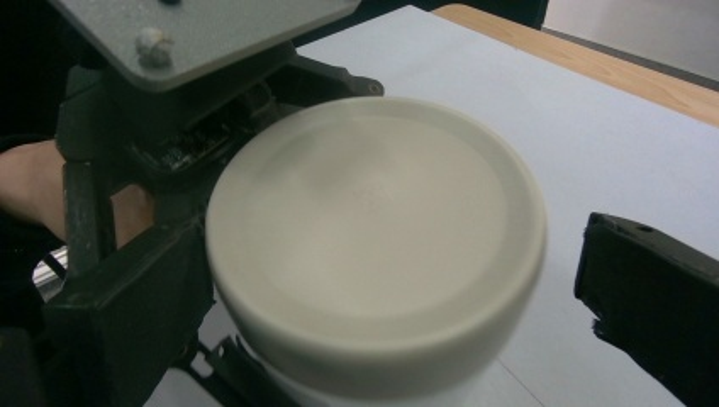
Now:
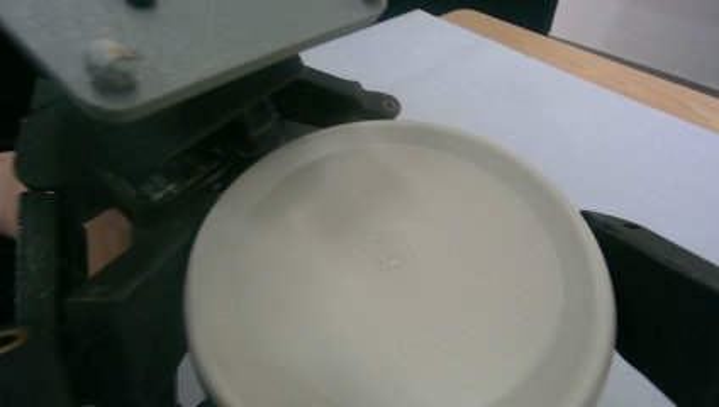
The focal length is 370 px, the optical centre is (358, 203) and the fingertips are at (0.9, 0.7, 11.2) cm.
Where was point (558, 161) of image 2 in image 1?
[541, 147]
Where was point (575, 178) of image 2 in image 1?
[556, 162]
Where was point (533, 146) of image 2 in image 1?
[517, 133]
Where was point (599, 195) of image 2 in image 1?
[578, 178]
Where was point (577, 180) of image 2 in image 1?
[558, 164]
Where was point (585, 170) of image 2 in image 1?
[566, 154]
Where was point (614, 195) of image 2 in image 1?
[593, 178]
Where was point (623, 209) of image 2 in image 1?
[602, 190]
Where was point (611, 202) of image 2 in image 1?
[590, 184]
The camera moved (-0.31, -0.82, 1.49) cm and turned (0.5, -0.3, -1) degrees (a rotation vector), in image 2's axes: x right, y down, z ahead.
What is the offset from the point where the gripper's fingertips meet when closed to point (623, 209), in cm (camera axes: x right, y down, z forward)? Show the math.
Same point in image 1: (602, 190)
Lens distortion: small
Without the rotation = (602, 190) rotated by (-0.5, 0.3, 1) degrees = (605, 197)
Parallax in x = 605 - 623 = -18 px
Pixels from centre = 605 - 358 = 247 px
Depth = (focal length * move right - pixels from centre * move ahead) / parallax = (370 * (-0.31) - 247 * 1.49) / (-18) = (-114.7 - 368.03) / (-18) = -482.73 / (-18) = 26.8 cm
Right of the camera ≈ 19.4 cm
Down from the camera ≈ 0.5 cm
Offset = (right, down, depth) - fingertips = (19.4, 0.5, 26.8) - (0.9, 0.7, 11.2) = (18.5, -0.2, 15.6) cm
Between the fingers? no
